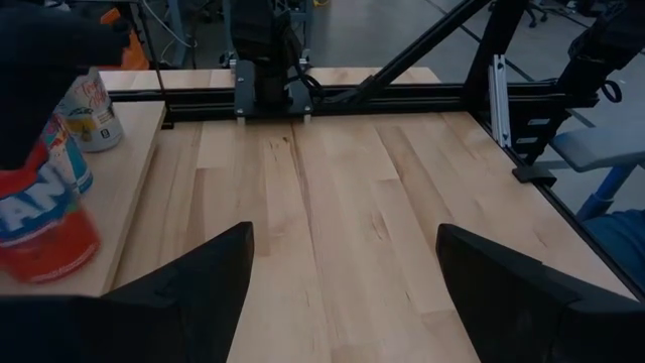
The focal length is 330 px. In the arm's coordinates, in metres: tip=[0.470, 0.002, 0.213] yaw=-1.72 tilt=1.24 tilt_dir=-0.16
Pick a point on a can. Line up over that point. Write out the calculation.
Can: pixel (86, 110)
Going straight down, the gripper lands: below the picture
Gap right in the picture ≈ -0.270 m
Gap up in the picture ≈ 0.251 m
Picture right, in the arm's axes = (cos(yaw), sin(yaw)) = (cos(-1.72), sin(-1.72)) = (-0.149, -0.989)
Picture up, in the arm's axes = (-sin(yaw), cos(yaw)) = (0.989, -0.149)
Move = gap right × picture right + gap up × picture up = -0.270 × (-0.149, -0.989) + 0.251 × (0.989, -0.149) = (0.288, 0.230) m
New position = tip + move = (0.470, 0.002) + (0.288, 0.230) = (0.758, 0.232) m
Length of the move = √(0.288² + 0.230²) = 0.369 m
Lined up to begin with (within 0.02 m)? 0.369 ≥ 0.02, so no
